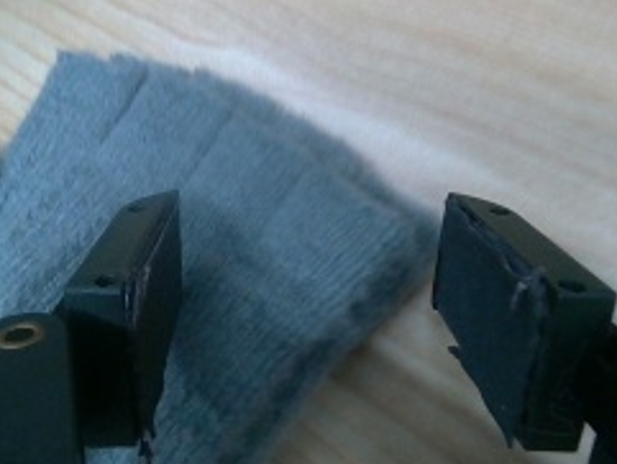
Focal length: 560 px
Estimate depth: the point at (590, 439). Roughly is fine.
0.10 meters.

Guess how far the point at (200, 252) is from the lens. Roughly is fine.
0.10 meters.

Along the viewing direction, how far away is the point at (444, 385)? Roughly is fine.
0.11 meters.

